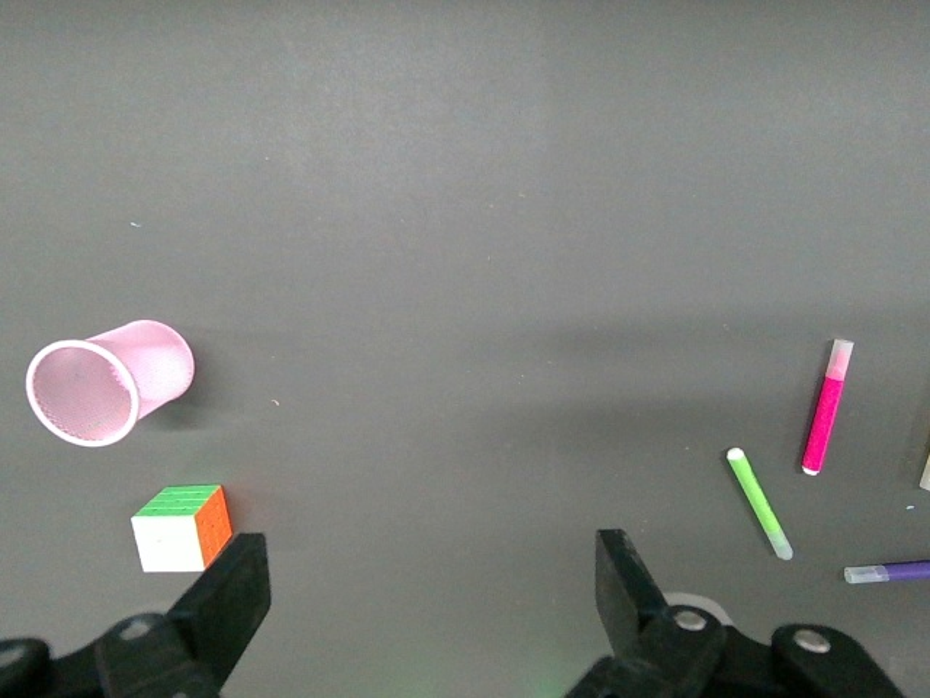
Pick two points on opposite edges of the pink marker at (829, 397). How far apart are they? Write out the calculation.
Actual size ~ 13.0 cm
Edge pixels: (809, 474), (845, 341)
Size in the image = sqrt((845 - 809)**2 + (474 - 341)**2) = 138 px
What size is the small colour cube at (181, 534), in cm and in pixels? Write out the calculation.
Actual size ~ 8.2 cm
Edge pixels: (180, 486), (183, 570)
Size in the image = sqrt((183 - 180)**2 + (570 - 486)**2) = 84 px
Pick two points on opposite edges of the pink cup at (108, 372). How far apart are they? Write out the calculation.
Actual size ~ 8.3 cm
Edge pixels: (99, 335), (125, 435)
Size in the image = sqrt((125 - 99)**2 + (435 - 335)**2) = 103 px
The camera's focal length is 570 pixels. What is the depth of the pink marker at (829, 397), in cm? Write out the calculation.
Depth = focal length * actual size / size in the image = 570 * 13.0 / 138 = 53.7 cm
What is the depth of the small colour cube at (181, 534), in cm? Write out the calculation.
Depth = focal length * actual size / size in the image = 570 * 8.2 / 84 = 55.6 cm
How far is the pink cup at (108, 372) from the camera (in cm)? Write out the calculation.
Depth = focal length * actual size / size in the image = 570 * 8.3 / 103 = 45.9 cm
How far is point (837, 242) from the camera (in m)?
0.481
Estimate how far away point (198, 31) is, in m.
0.456
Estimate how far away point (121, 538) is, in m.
0.594
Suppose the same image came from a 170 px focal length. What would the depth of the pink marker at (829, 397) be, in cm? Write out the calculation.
Depth = focal length * actual size / size in the image = 170 * 13.0 / 138 = 16.0 cm
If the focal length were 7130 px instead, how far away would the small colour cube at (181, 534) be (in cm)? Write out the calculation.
Depth = focal length * actual size / size in the image = 7130 * 8.2 / 84 = 696.0 cm
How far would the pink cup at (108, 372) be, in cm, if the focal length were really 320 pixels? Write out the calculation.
Depth = focal length * actual size / size in the image = 320 * 8.3 / 103 = 25.8 cm
